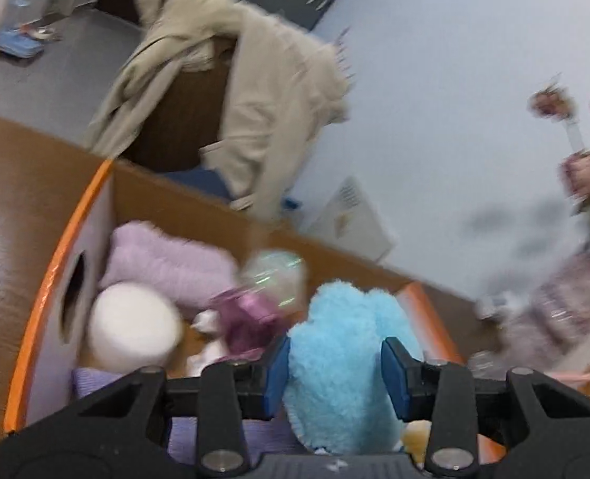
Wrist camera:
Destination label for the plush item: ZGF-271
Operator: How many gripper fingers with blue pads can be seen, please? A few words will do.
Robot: Two gripper fingers
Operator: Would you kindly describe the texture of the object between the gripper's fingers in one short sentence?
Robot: It has a soft, fluffy texture.
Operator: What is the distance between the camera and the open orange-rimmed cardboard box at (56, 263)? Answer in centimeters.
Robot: 18.1 cm
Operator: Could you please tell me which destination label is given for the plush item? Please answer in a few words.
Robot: ZGF-271
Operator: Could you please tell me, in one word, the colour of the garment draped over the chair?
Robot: Beige
